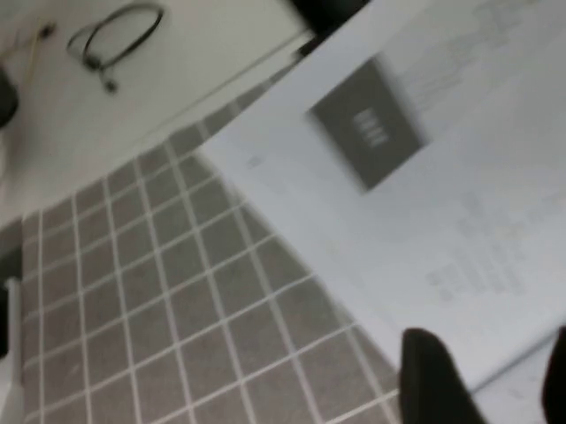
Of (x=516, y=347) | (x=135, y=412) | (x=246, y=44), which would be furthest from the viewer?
(x=246, y=44)

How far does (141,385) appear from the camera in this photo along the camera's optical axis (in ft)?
1.258

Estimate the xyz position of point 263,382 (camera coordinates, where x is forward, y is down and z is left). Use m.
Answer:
(0.343, 0.101, 0.011)

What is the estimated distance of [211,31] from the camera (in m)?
0.616

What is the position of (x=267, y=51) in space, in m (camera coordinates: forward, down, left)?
(0.547, -0.175, 0.014)

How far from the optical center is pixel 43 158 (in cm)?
63.1

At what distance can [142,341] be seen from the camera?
406mm

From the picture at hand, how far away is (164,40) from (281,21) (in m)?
0.169

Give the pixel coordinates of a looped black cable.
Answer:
(114,36)

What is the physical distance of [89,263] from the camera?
0.485m

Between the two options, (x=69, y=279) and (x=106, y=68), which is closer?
(x=69, y=279)

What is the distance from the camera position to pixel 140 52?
666 mm

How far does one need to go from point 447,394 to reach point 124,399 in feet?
1.122

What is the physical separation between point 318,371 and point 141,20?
1.870ft

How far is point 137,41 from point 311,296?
1.552ft

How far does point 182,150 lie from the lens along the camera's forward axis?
0.516 meters

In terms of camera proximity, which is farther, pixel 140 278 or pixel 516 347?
pixel 140 278

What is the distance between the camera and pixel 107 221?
0.508 metres
